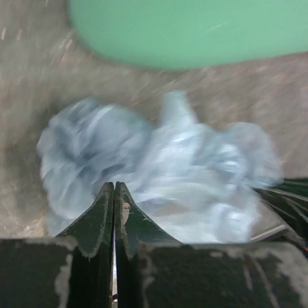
> Does the bag at (x=176, y=154) appear on the right-hand side relative to the gripper?
Options: Yes | No
Yes
> In this picture, the bin at (x=226, y=33) is left of the gripper or right?
Options: left | right
right
> Along the gripper's forward direction, how far do the fingertips have left to the bin at (x=226, y=33)?
Options: 9 cm | 14 cm
9 cm
> How far does the TCP still need to travel forward to reach the level of the bag at (x=176, y=154)?
Options: 3 cm | 1 cm | 2 cm | 6 cm
6 cm
